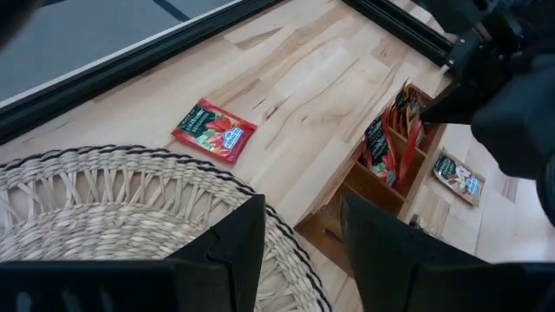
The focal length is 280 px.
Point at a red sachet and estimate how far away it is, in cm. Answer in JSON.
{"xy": [213, 130], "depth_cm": 31.5}
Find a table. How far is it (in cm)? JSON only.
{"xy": [303, 78], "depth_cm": 41.2}
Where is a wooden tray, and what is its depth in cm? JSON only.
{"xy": [368, 187], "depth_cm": 30.3}
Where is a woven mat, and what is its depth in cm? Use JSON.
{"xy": [95, 216], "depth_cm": 23.6}
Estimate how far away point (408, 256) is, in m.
0.061
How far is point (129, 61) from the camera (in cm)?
32.1
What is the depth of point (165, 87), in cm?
33.4
